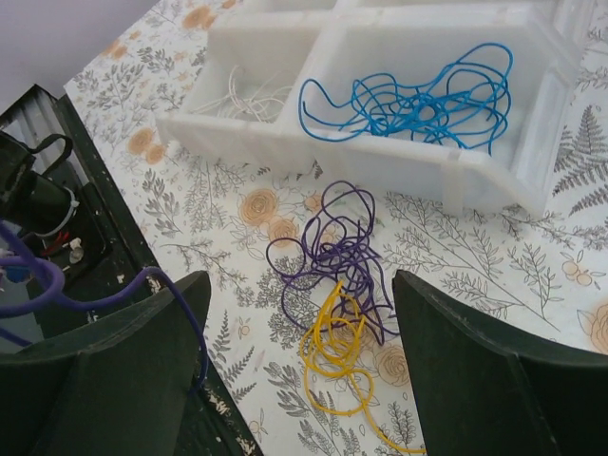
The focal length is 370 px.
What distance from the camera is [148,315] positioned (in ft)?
0.313

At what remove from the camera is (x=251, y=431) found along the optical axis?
27.6 cm

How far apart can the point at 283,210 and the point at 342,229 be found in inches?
2.44

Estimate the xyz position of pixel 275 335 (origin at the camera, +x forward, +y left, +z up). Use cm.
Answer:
(29.9, 2.3, -8.3)

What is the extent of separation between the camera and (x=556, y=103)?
10.09 inches

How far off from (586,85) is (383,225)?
0.643 ft

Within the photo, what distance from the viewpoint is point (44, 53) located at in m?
0.605

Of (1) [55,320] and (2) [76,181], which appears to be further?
(2) [76,181]

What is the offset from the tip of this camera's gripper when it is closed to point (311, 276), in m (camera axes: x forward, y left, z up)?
(0.160, -0.007, -0.018)

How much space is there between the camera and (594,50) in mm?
304

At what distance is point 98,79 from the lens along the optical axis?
0.571 metres

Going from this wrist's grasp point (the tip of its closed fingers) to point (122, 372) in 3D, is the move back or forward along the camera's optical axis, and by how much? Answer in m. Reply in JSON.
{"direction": "back", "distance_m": 0.070}

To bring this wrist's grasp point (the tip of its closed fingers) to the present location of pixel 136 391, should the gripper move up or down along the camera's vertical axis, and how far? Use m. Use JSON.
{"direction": "down", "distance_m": 0.018}

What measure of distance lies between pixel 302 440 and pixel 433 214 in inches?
7.64

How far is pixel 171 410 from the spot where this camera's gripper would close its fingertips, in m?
0.065

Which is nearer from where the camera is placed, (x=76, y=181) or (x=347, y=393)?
(x=347, y=393)

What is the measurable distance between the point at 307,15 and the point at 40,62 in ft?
1.740

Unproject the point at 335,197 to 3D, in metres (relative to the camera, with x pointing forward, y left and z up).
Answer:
(0.332, -0.028, 0.031)

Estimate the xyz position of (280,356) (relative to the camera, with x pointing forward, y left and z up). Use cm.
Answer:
(29.1, 1.8, -9.7)

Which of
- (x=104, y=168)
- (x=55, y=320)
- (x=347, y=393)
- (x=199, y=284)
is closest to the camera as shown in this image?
(x=199, y=284)

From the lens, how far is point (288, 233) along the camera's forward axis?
1.098ft

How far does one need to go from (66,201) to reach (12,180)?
7.2 centimetres

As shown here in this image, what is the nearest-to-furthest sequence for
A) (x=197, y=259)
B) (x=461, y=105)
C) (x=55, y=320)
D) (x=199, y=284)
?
1. (x=199, y=284)
2. (x=461, y=105)
3. (x=197, y=259)
4. (x=55, y=320)

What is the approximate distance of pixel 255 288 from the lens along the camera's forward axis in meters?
0.324

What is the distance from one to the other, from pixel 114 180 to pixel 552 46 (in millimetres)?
455

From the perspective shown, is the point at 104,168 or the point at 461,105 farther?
the point at 104,168

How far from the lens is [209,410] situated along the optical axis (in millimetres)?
297
